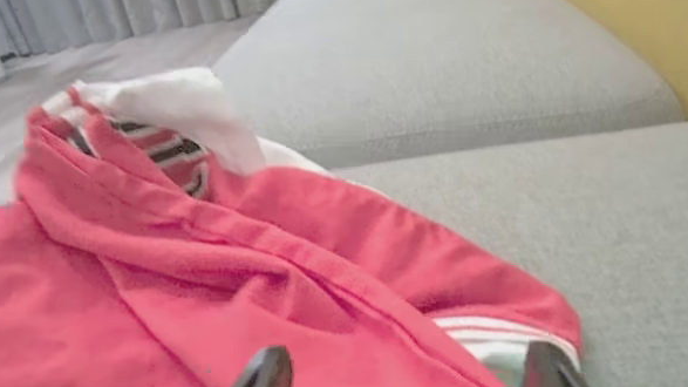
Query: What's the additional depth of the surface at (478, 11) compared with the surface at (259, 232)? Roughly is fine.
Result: Just about 597 mm.
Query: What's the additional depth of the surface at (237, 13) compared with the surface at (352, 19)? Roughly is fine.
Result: Just about 2784 mm.
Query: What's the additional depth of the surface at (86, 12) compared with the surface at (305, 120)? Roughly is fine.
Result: Just about 3111 mm.
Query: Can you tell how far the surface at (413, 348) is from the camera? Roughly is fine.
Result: Depth: 146 mm.
